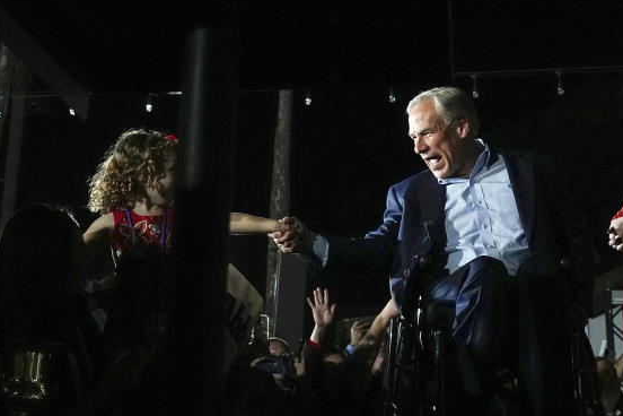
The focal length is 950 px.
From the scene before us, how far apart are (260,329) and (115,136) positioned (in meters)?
4.02

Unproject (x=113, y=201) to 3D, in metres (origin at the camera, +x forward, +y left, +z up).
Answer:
(3.75, 0.78, 0.03)

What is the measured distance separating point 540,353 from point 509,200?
0.59m

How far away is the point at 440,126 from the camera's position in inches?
121

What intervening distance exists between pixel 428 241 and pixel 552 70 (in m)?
5.39

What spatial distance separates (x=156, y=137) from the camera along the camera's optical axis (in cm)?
395

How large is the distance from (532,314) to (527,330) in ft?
0.14

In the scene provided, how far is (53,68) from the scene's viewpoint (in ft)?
5.21

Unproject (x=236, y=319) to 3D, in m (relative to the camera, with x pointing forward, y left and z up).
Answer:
(3.40, 0.27, -0.40)

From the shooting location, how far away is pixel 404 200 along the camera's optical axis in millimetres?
2963

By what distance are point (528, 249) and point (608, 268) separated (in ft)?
46.5

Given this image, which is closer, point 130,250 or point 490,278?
point 490,278

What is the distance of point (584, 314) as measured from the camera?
2537 millimetres

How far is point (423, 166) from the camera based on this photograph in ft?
42.5

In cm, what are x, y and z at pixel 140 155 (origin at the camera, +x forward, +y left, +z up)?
(381, 69, 21)

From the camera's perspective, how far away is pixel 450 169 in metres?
3.04

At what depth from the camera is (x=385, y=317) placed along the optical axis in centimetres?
429

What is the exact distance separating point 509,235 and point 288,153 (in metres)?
9.14

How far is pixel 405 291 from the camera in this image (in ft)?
8.10
